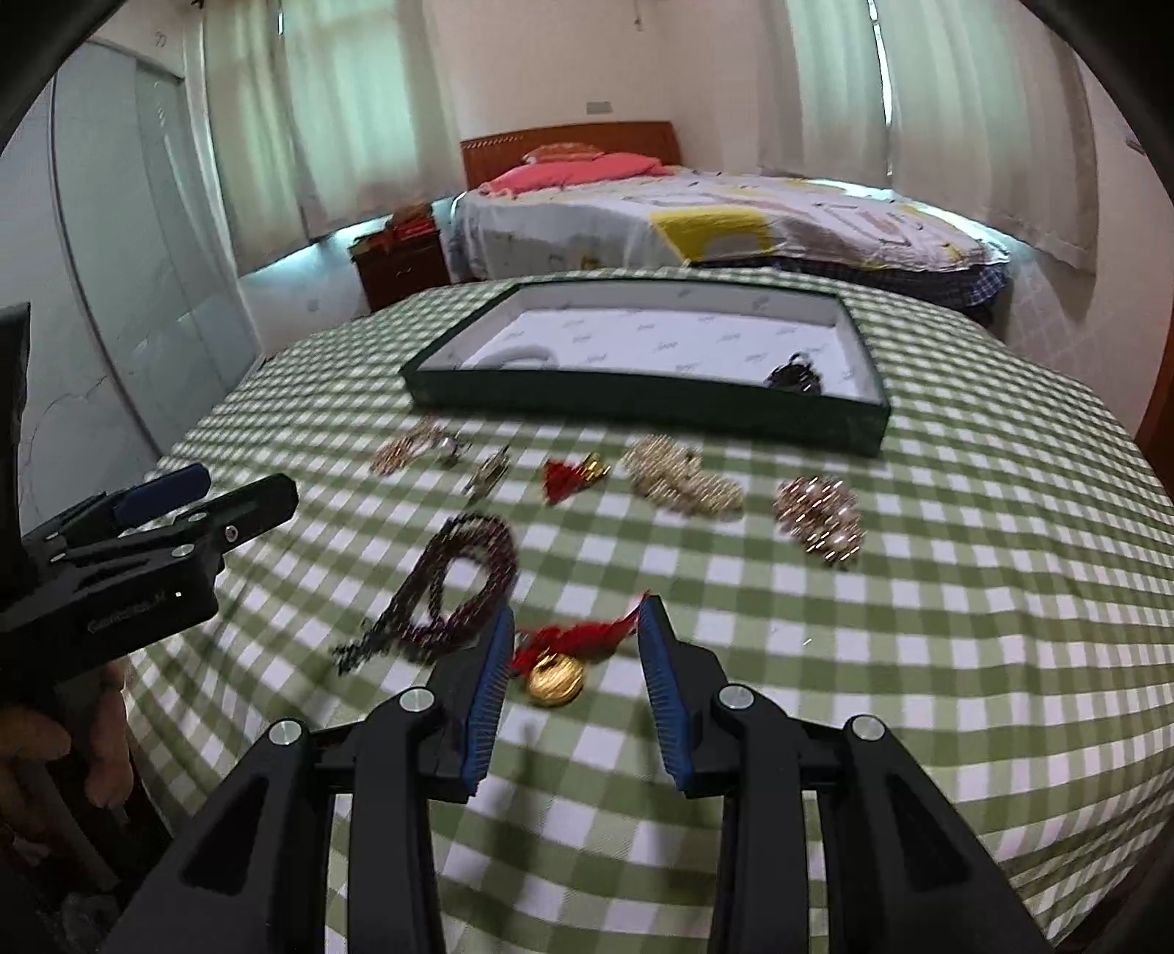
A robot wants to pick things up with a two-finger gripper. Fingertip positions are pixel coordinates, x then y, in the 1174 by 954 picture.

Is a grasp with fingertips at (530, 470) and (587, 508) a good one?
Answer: Yes

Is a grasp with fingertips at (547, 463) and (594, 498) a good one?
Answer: Yes

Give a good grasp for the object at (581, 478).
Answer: [[533, 465], [604, 501]]

